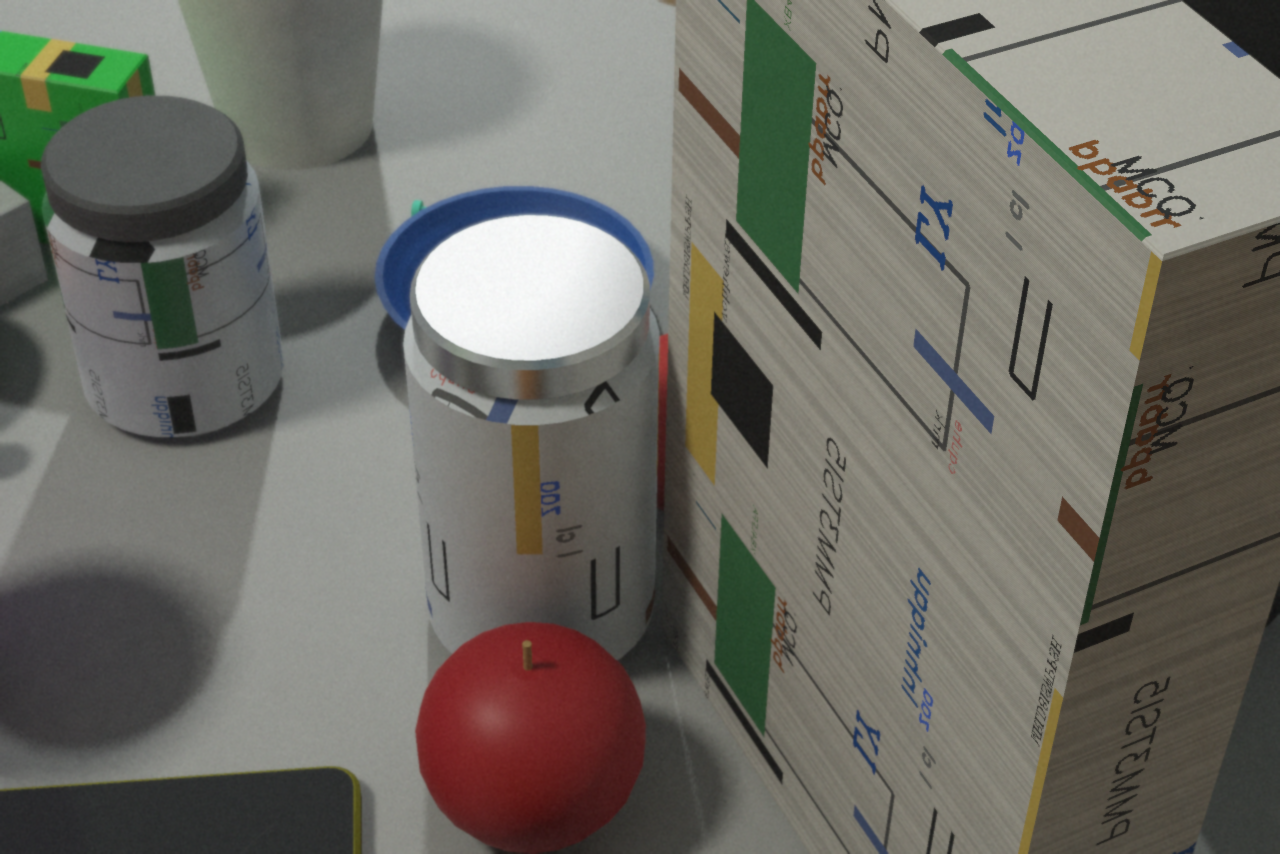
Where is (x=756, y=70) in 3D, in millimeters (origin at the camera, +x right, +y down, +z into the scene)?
(28, -85, 500)

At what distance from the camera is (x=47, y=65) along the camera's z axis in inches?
31.09

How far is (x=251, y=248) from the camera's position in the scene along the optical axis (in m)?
0.724

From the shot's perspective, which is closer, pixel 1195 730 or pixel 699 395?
pixel 1195 730

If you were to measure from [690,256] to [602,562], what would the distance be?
11.3 cm

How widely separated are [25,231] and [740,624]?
34.6 centimetres

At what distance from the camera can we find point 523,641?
610 millimetres

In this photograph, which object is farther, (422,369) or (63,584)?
(63,584)

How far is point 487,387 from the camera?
589mm

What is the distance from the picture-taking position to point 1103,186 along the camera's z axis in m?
0.387

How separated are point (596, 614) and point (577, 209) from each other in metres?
0.231

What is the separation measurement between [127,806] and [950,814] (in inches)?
10.01

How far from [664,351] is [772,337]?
169mm

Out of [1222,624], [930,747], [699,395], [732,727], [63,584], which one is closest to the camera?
[1222,624]

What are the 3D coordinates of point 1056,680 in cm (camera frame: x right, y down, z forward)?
(9.0, 5.5, 45.5)

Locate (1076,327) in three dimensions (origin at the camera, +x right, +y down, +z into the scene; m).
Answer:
(0.084, -0.019, 0.404)

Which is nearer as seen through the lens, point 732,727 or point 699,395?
point 699,395

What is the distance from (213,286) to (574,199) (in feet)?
0.571

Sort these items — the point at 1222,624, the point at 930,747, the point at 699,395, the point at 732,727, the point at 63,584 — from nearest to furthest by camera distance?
the point at 1222,624 → the point at 930,747 → the point at 699,395 → the point at 732,727 → the point at 63,584

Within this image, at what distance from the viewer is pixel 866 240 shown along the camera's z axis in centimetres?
47.4

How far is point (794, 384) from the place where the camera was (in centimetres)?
53.5

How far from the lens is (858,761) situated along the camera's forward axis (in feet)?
1.876

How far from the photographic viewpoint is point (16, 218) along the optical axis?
2.616 ft
